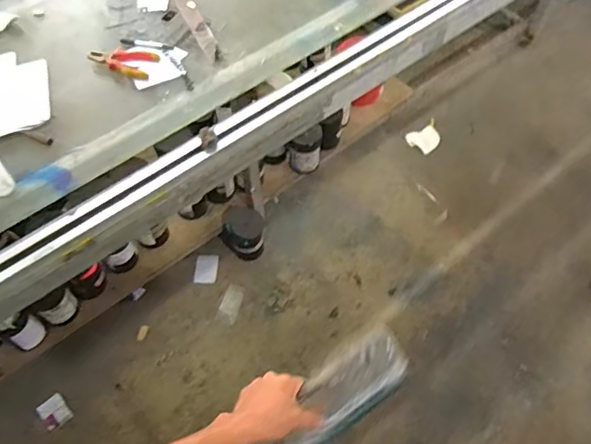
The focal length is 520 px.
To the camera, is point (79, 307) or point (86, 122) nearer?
point (86, 122)

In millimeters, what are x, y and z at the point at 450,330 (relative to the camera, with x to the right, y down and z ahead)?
(451, 316, 1526)

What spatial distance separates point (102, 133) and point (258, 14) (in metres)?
0.45

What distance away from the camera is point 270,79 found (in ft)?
3.65

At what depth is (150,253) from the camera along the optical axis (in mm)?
1493

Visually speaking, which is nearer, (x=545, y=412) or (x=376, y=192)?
(x=545, y=412)

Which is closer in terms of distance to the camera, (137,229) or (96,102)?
(137,229)

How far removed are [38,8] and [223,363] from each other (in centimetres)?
101.5

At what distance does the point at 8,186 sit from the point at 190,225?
68.0 centimetres

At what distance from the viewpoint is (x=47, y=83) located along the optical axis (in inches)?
41.67

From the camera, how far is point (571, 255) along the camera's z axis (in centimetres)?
163.3

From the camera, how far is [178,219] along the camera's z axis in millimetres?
1541

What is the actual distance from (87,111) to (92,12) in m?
0.33

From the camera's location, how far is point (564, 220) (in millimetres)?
1683

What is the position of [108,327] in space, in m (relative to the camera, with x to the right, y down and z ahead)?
(-0.521, 0.294, 1.441)

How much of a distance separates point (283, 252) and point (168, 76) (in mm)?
734

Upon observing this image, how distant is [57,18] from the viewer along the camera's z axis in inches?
46.58

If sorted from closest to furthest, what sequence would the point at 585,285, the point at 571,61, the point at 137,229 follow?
the point at 137,229 < the point at 585,285 < the point at 571,61

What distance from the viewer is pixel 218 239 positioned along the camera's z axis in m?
1.66

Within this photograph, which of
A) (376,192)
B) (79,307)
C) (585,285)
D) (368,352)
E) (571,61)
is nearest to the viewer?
(368,352)

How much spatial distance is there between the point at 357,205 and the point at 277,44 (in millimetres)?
767

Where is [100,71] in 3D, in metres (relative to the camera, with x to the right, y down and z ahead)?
(-0.405, -0.313, 1.081)

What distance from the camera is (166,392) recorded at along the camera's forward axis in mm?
1417
